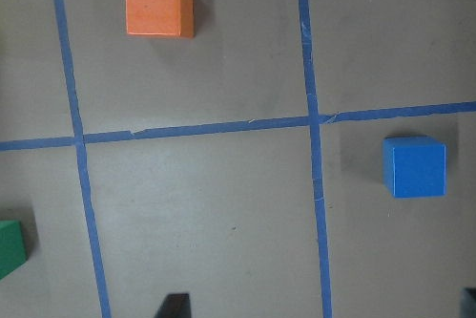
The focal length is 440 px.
In the wrist camera image, what side-to-side and up-down translation aligns the tool tip with the orange block at 157,4? A rough figure will do. Say it as you would aloud. Left: five inches, up: six inches.
Which side would I find the green block at 3,240 on relative to my fingers, left or right? Left.
Shift the hand to face the blue block at 414,159: how much over and up or down? A rough figure will do. Say it as you would aloud. Right: four inches, up: zero inches.
Robot, how far forward along the approach axis is the orange block at 157,4 from your fingertips? A rough figure will do. Say it as you would aloud. Ten inches.
How far must I push the gripper forward so the fingertips line up with the green block at 3,240? A rough figure will do. Say it as you would aloud. Eleven inches.
